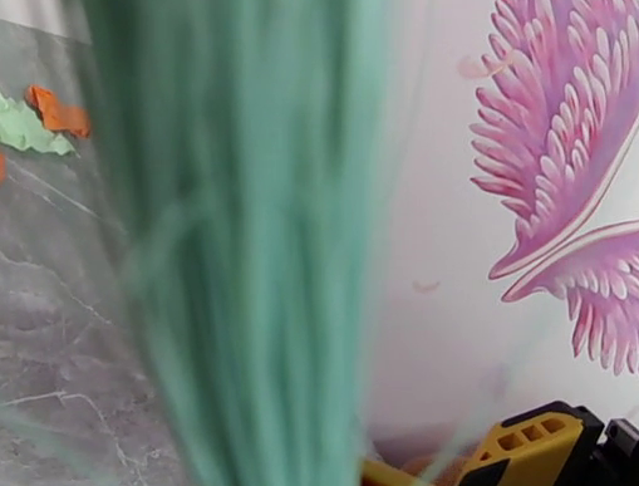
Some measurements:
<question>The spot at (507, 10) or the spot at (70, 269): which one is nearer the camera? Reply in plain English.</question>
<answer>The nearer one is the spot at (70, 269).</answer>
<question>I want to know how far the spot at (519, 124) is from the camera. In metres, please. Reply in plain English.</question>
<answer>Depth: 0.625 m.</answer>
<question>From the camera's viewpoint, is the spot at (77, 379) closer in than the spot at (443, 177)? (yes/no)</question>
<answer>yes</answer>
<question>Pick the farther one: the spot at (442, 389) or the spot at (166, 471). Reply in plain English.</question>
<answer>That's the spot at (442, 389).</answer>
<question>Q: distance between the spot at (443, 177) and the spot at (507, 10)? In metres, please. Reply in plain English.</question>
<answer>Best guess: 0.243 m.</answer>
